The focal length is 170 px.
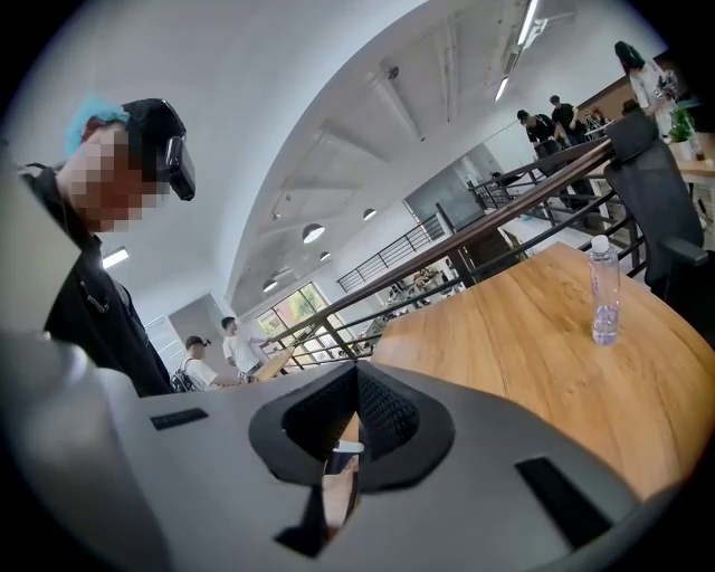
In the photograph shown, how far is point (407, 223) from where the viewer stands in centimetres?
590.9

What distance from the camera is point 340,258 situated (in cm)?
796.5

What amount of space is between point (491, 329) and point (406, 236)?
235.08 inches

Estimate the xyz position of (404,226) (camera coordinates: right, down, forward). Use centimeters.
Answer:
(171.2, -205.7, 597.7)

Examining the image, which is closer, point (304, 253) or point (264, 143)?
point (264, 143)

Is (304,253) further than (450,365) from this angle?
Yes

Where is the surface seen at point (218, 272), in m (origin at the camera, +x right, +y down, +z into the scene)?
(-2.291, -0.161, 2.309)

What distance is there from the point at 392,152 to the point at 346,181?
171.9 cm

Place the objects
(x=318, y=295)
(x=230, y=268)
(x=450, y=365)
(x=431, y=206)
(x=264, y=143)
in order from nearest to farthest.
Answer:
(x=450, y=365), (x=264, y=143), (x=230, y=268), (x=431, y=206), (x=318, y=295)

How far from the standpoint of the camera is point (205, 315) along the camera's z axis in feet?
7.820

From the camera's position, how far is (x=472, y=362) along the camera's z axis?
408 mm

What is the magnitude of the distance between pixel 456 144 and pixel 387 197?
287.5 cm

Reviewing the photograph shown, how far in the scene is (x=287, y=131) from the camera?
0.788 meters

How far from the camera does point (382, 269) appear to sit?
709.4 cm

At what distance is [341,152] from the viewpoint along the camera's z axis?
331.5 centimetres

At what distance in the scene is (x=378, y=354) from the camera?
76.8 cm

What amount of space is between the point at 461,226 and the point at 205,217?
663.4 cm

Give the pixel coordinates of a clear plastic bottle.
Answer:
[604, 292]
